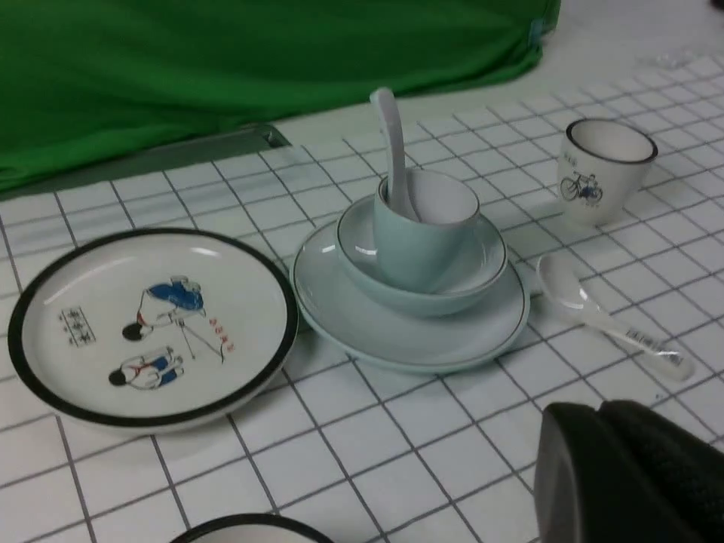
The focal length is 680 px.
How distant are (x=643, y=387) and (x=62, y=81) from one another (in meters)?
0.526

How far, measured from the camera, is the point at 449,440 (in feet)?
1.429

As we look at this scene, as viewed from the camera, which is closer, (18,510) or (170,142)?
(18,510)

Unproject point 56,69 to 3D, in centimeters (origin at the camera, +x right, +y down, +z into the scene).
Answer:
(-26.0, -17.2, 57.4)

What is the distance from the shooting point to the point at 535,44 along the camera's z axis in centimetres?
89.4

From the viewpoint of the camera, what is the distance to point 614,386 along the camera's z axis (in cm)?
48.9

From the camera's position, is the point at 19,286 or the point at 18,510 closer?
the point at 18,510

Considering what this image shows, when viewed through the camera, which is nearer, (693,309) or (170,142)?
(693,309)

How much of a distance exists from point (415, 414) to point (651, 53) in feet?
2.495

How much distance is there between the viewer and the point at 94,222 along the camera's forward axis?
0.557 metres

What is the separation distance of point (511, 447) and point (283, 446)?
14.5cm

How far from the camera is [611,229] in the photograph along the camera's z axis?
640mm

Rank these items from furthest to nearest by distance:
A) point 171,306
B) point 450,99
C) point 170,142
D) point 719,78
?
point 719,78, point 450,99, point 170,142, point 171,306

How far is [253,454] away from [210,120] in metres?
0.383

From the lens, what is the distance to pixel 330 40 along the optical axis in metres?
0.713

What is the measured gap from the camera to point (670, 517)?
88mm

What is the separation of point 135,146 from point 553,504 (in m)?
0.595

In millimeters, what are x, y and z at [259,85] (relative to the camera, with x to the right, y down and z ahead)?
(-105, -189, 692)

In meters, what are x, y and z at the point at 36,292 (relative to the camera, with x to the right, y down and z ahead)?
(-0.223, 0.015, 0.460)

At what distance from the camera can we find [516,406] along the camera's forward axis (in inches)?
18.23

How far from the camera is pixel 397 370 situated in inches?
18.69

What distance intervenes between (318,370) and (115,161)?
12.03 inches

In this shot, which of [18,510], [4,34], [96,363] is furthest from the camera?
[4,34]
